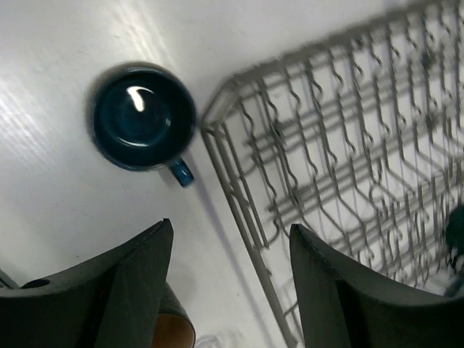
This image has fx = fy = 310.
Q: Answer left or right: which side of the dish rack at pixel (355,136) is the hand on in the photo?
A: left
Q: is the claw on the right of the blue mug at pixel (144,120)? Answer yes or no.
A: yes
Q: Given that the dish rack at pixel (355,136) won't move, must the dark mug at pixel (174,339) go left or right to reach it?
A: right
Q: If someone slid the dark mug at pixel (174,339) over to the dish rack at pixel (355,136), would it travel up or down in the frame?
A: up
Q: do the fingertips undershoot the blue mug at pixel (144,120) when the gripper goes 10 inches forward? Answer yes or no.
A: no
